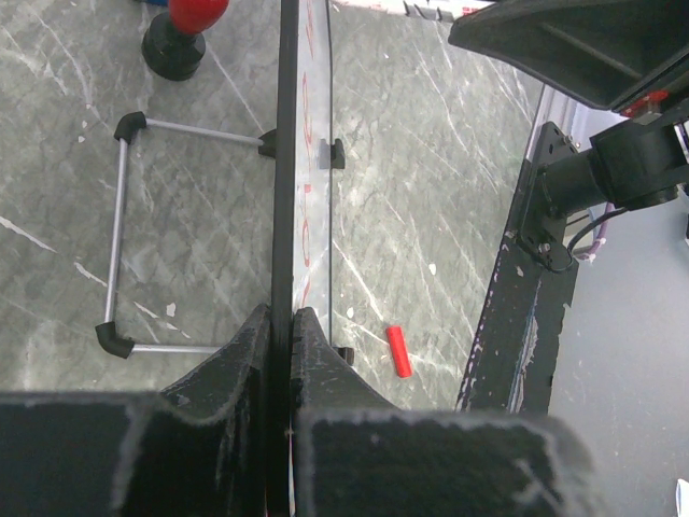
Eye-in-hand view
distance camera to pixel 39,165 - 258 millimeters.
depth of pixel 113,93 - 294 millimeters.
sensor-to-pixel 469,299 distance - 454 millimeters.
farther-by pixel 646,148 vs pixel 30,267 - 211 millimeters.
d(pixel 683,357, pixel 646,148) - 399 millimeters.
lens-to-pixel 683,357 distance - 699 millimeters.
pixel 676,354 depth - 688 millimeters.
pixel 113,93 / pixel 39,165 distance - 71 millimeters.
